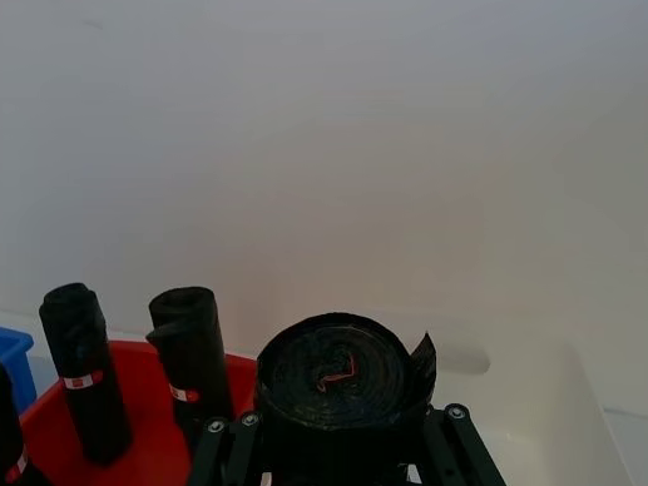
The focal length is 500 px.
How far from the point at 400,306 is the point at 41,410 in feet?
1.053

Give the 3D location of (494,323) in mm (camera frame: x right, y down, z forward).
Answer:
(141, 66, 410)

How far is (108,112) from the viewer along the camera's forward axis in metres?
0.476

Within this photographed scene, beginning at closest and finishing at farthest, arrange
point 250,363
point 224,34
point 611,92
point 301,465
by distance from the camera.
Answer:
1. point 301,465
2. point 611,92
3. point 224,34
4. point 250,363

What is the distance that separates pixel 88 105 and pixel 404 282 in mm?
354

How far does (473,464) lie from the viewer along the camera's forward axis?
128 millimetres

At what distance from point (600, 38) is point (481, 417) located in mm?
320

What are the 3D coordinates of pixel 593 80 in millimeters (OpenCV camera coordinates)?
(198, -120, 357)

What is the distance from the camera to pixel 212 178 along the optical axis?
1.567 feet

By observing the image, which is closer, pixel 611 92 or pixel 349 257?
pixel 611 92

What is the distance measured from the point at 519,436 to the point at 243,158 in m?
0.347

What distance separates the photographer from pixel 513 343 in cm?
40.9

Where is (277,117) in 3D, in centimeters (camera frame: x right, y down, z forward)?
(-4.1, -11.2, 43.4)

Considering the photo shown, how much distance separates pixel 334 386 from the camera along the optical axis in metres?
0.121

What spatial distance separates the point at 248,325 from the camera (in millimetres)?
547

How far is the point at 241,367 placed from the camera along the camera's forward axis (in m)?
0.440

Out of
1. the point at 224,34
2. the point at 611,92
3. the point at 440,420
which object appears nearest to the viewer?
the point at 440,420

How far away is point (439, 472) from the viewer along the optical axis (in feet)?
0.406

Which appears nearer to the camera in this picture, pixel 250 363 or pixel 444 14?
pixel 444 14

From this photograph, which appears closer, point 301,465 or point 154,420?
point 301,465

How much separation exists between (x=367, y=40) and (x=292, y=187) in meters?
0.146

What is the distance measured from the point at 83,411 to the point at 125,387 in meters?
0.073

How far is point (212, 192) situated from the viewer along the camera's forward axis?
19.08 inches
